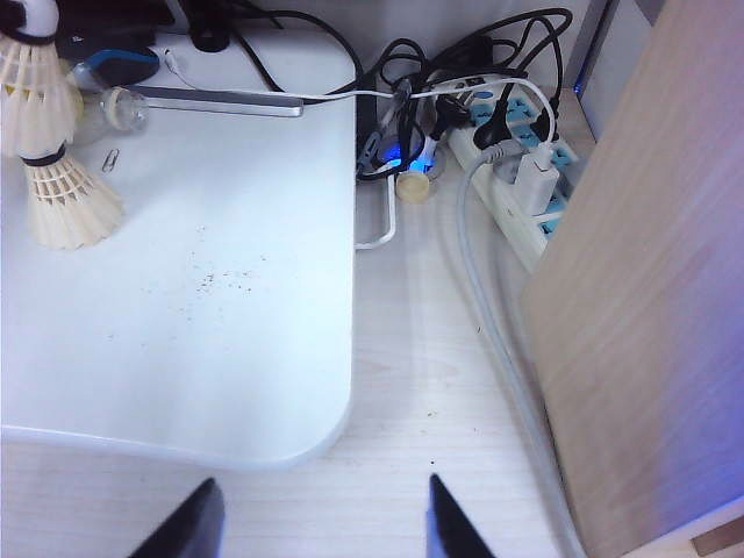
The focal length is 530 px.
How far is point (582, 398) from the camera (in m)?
0.321
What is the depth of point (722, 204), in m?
0.208
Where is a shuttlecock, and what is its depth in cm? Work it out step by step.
Position in the image: (76, 212)
Edges: (60, 148), (82, 245)
Apparent size = sqrt((82 - 60)^2 + (245 - 148)^2) = 99 px
True size: about 6.9 cm
Depth = focal length * true size / apparent size = 530 * 6.9 / 99 = 36.9 cm
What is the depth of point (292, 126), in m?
0.469
